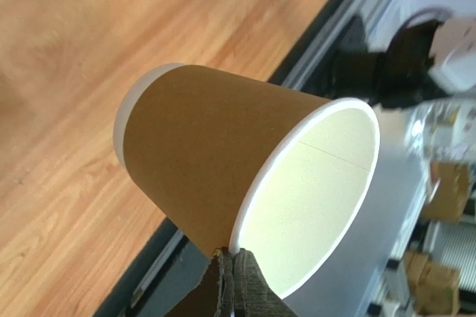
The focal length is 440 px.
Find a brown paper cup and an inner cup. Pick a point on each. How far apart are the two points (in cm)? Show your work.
Brown paper cup: at (246, 153), depth: about 14.0 cm
Inner cup: at (309, 187), depth: about 20.4 cm
Gap in the image plane: about 3.2 cm
Depth gap = 20.4 - 14.0 = 6.4 cm
Distance = sqrt(gap in the image plane^2 + depth gap^2) = sqrt(3.2^2 + 6.4^2) = 7.2 cm
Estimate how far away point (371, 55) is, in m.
0.53
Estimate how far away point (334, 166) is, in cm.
19.6
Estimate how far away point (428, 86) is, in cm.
47.6
